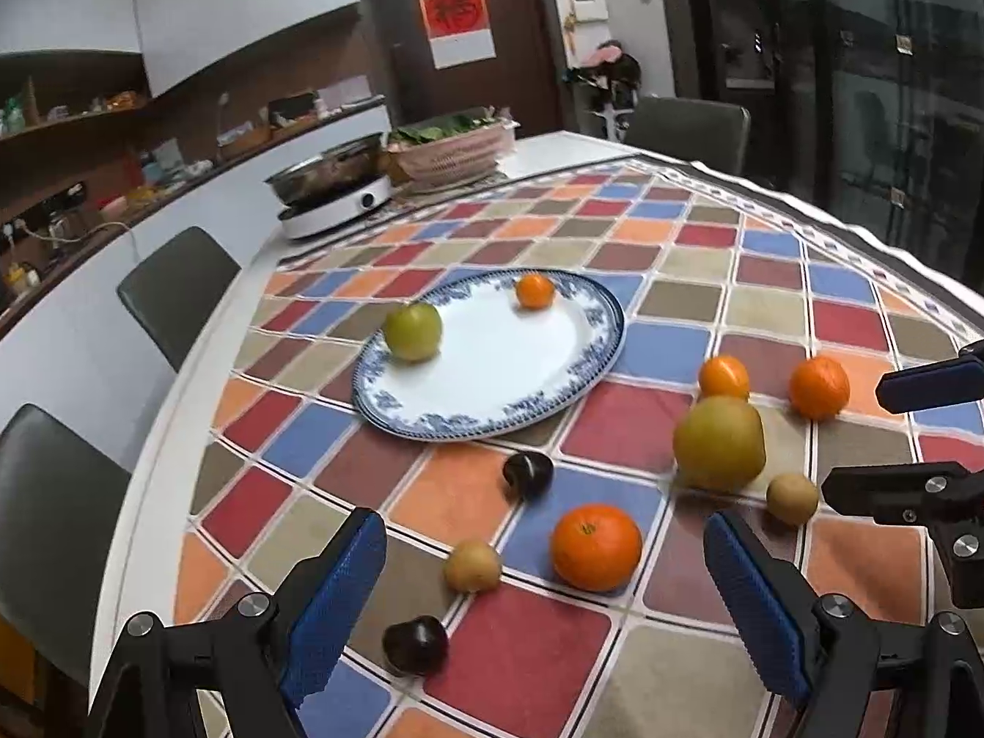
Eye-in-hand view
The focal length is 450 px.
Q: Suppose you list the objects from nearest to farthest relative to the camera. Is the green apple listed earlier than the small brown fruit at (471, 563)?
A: No
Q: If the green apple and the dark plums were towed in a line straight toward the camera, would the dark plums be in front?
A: Yes
